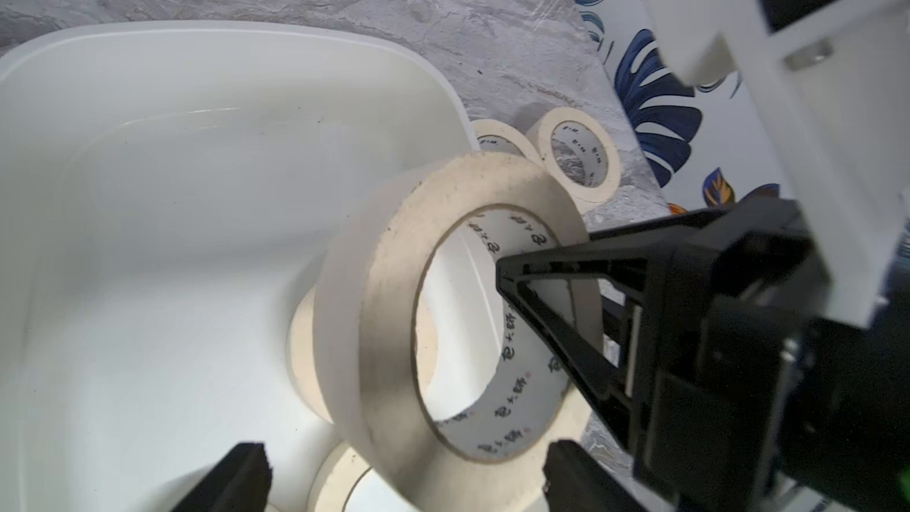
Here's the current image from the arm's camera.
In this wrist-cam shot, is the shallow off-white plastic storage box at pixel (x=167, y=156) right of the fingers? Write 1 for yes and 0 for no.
0
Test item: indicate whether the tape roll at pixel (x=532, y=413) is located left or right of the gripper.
Looks like right.
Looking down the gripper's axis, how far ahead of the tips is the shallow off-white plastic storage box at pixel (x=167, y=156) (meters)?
0.256 meters in the pointing direction.
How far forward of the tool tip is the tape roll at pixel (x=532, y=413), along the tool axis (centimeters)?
Around 5.2 centimeters forward.
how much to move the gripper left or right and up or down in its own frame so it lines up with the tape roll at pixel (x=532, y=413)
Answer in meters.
Move 0.052 meters right and 0.042 meters down.
